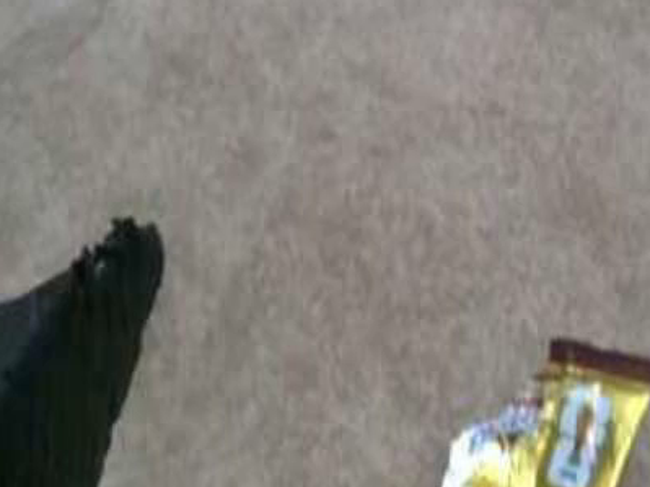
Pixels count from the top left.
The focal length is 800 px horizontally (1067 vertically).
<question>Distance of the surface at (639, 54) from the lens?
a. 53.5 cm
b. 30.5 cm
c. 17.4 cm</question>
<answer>a</answer>
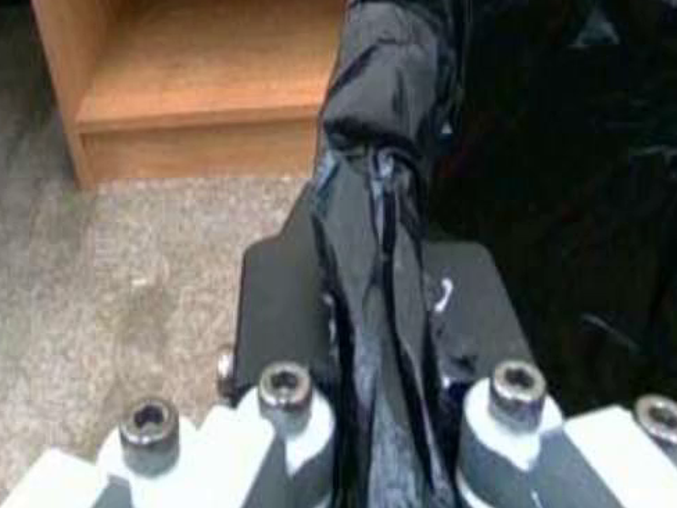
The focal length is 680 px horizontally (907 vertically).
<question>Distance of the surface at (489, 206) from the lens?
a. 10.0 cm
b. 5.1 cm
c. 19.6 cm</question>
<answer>c</answer>
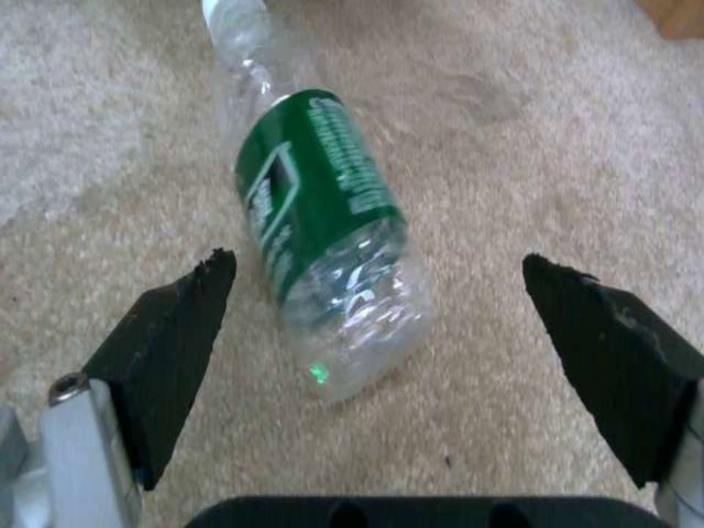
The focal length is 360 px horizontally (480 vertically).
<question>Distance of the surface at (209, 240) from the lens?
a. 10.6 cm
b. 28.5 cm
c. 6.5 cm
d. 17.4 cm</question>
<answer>d</answer>
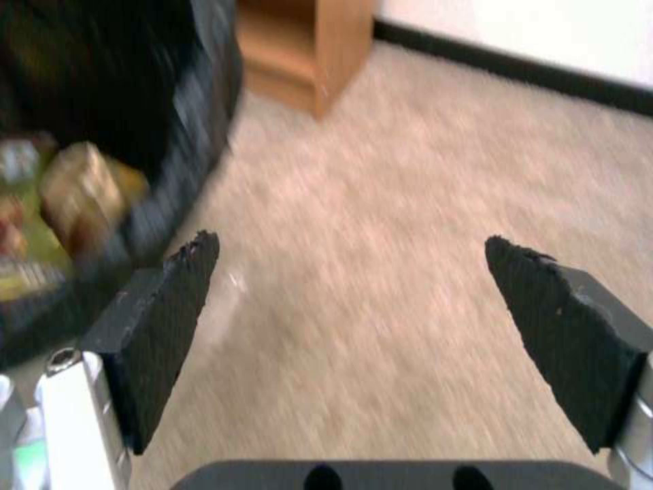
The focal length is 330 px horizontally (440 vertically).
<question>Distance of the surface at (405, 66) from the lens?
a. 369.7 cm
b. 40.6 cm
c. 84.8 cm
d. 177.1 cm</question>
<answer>c</answer>
